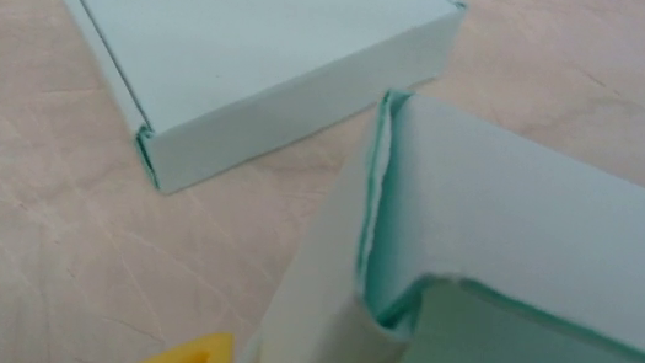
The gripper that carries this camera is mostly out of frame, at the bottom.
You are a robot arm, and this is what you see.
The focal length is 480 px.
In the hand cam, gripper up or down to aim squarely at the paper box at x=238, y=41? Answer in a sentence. In the camera picture, the vertical way to aim at the paper box at x=238, y=41 is up.
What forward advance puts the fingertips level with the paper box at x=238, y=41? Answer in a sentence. Along the gripper's pointing direction, the paper box at x=238, y=41 lies ahead of the fingertips by 0.134 meters.
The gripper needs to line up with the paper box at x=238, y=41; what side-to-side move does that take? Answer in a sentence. The TCP must translate sideways to align with the paper box at x=238, y=41, by 0.006 meters left.
